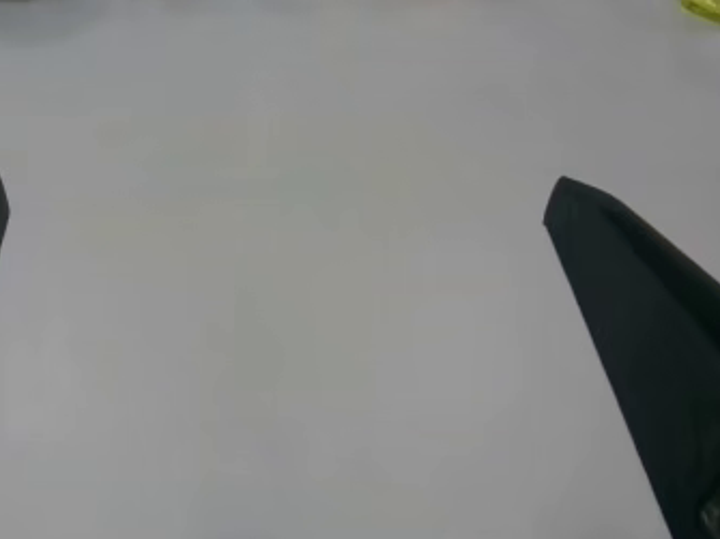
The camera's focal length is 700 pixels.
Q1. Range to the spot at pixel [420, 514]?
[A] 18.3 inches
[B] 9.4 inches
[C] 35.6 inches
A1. B

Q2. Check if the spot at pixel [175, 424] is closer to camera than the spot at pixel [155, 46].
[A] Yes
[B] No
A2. A

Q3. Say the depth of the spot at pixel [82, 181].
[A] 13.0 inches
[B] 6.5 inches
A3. A

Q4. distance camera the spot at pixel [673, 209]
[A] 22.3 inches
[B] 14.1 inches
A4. B

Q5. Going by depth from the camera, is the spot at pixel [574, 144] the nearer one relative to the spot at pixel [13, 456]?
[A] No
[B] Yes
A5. A

